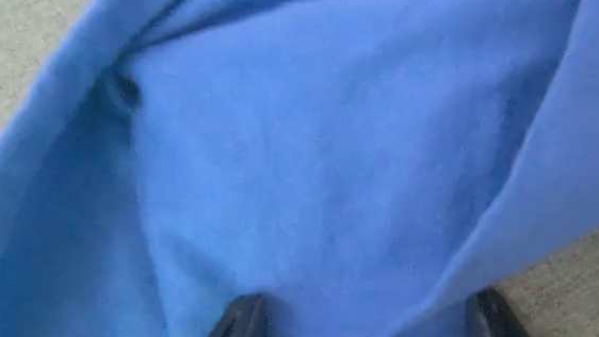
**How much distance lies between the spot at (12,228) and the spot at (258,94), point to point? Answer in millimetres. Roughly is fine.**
55 mm.

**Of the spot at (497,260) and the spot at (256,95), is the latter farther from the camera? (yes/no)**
Yes.

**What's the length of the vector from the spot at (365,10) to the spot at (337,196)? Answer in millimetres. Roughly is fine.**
33 mm.

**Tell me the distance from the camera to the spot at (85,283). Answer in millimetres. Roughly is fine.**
112 mm.

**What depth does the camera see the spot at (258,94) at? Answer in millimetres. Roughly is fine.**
98 mm.

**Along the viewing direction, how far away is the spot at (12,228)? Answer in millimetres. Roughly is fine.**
109 mm.

